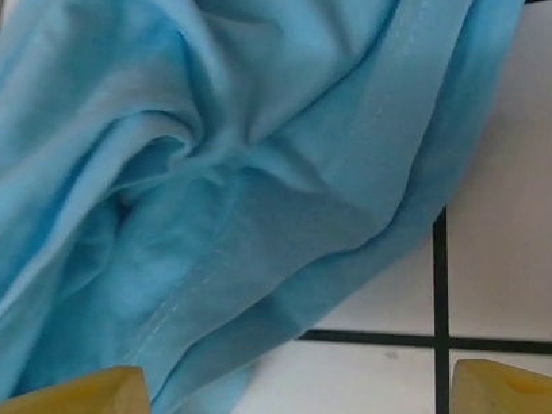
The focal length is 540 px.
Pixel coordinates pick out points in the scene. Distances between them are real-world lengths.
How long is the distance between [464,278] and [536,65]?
0.064 metres

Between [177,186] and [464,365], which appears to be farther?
[177,186]

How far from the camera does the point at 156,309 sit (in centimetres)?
16.6

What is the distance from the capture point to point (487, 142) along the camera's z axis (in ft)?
0.497

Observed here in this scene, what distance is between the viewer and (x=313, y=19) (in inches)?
6.53

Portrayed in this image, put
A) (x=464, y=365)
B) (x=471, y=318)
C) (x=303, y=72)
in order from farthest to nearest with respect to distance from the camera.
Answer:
1. (x=303, y=72)
2. (x=471, y=318)
3. (x=464, y=365)

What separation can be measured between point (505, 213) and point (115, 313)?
12.2cm

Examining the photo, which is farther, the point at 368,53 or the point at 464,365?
the point at 368,53

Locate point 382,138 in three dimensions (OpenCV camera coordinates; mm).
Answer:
(31, -20, 155)

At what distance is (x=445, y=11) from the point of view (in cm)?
15.1

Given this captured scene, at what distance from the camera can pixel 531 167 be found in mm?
146

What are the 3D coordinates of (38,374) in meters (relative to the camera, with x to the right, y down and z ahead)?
(-0.076, 0.053, 0.172)

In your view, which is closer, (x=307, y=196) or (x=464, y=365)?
(x=464, y=365)

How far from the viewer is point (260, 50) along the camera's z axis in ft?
0.553

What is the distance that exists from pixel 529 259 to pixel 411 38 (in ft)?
0.231

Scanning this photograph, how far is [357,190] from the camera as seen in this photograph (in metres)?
0.156

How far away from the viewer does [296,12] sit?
168 millimetres

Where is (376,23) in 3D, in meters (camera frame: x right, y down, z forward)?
(0.032, -0.057, 0.165)

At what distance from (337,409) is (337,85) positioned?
0.098 meters

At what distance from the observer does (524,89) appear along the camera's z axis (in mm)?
150

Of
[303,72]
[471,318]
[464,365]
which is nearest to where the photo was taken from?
[464,365]

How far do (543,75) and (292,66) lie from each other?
0.240 ft
